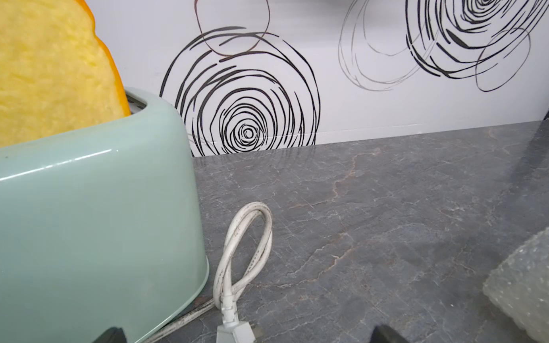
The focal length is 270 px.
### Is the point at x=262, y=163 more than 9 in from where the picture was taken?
Yes.

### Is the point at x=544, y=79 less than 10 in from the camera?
No.

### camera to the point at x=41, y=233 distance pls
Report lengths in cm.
11.2 cm.

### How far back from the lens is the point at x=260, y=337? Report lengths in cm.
20.9 cm.

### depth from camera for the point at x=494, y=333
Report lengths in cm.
23.7 cm.

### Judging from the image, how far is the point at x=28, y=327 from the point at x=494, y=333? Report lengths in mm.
335 mm.

